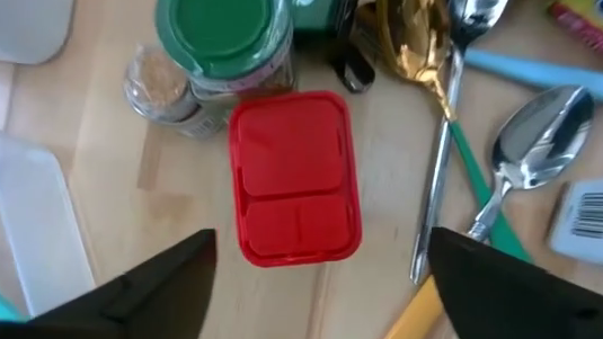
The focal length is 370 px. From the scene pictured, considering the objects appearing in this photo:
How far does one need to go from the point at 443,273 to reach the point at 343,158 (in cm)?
5.6

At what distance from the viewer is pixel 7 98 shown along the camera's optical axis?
9.01 inches

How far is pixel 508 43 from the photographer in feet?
0.716

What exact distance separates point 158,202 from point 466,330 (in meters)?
0.184

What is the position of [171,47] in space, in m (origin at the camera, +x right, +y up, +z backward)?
(-0.042, 0.039, -0.117)

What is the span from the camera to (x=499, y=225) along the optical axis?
0.209 meters

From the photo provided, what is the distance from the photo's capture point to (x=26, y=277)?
18.4 centimetres

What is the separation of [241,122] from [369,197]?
0.104 m

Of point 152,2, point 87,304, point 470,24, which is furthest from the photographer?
point 152,2

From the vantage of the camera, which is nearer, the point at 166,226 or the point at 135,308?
the point at 135,308

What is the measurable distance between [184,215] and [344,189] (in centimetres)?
12.1

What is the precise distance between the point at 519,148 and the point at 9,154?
289 millimetres

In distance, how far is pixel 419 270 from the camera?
0.691ft

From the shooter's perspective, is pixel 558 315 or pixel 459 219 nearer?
pixel 558 315

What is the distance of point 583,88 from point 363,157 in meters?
0.119

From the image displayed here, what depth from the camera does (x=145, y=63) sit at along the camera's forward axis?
0.167 metres

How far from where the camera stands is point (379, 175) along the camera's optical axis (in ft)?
0.709

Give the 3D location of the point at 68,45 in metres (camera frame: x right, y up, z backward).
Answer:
(-0.150, 0.080, -0.230)

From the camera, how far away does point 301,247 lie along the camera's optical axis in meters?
0.135

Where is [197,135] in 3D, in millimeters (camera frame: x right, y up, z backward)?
(-61, 20, -211)

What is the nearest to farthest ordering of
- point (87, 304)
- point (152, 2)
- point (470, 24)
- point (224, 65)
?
point (87, 304) < point (224, 65) < point (470, 24) < point (152, 2)

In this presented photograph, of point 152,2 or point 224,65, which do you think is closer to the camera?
point 224,65

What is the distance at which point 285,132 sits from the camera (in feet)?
0.454
